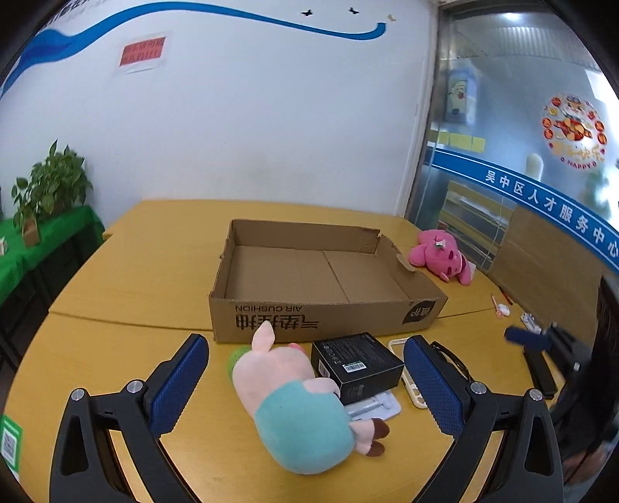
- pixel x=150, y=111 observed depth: 70 centimetres
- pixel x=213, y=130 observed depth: 84 centimetres
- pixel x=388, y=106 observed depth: 93 centimetres
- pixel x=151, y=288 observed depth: 42 centimetres
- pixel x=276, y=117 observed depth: 87 centimetres
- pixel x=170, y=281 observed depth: 45 centimetres
